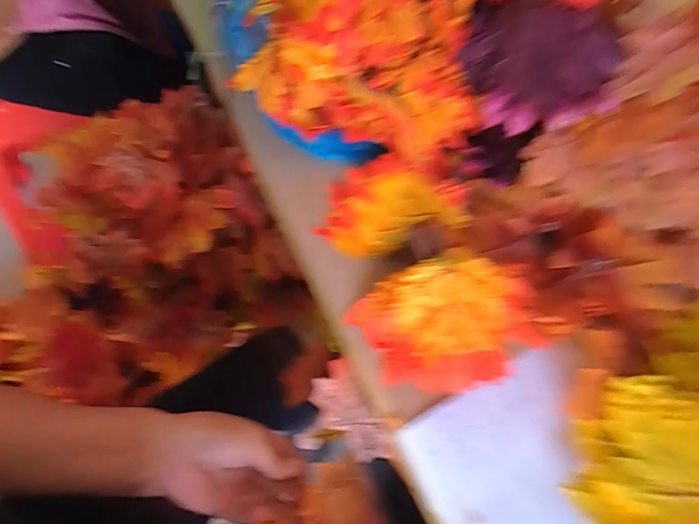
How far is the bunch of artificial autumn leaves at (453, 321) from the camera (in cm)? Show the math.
Edges: (383, 374), (525, 280)
Actual size ~ 13.0 cm
Apparent size = sqrt((525 - 383)**2 + (374 - 280)**2) = 170 px
Focal length ~ 410 px
Distance = focal length * actual size / apparent size = 410 * 13.0 / 170 = 31.4 cm
